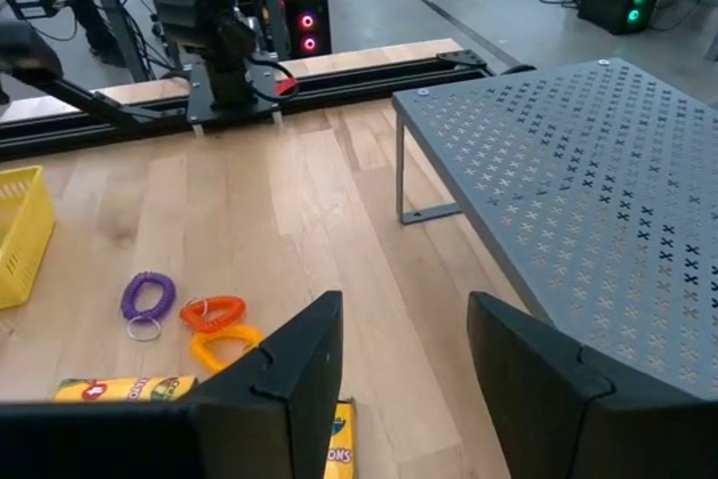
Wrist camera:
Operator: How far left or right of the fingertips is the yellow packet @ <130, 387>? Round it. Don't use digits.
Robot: left: eighteen centimetres
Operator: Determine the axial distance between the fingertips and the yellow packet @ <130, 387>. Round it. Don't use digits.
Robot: fourteen centimetres
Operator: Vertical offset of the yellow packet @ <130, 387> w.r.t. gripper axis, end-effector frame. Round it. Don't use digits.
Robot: down: fifteen centimetres
